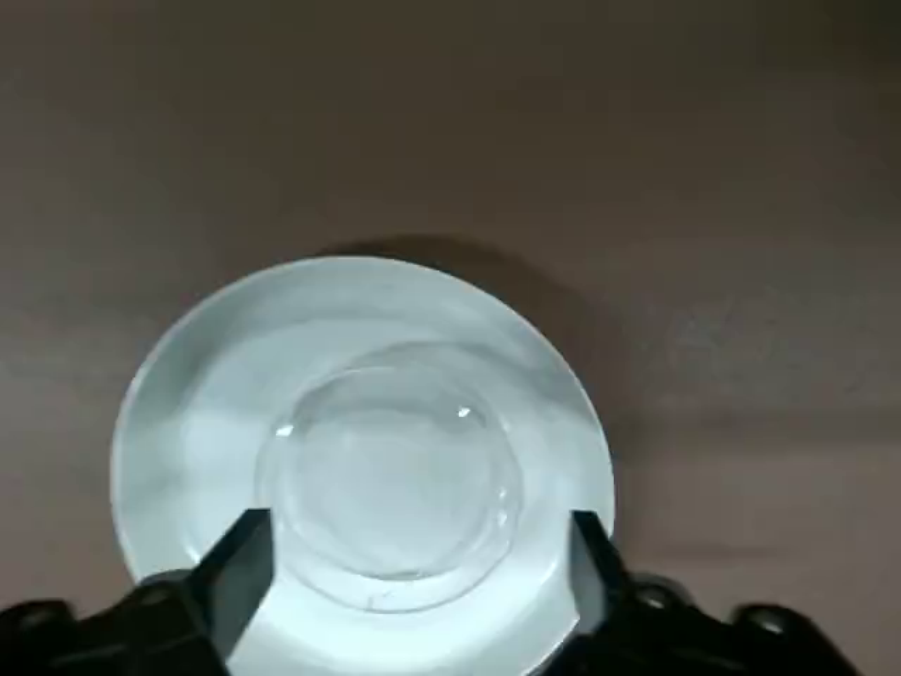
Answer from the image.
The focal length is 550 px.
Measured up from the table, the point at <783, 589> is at 0.00 m.
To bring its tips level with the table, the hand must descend 0.06 m.
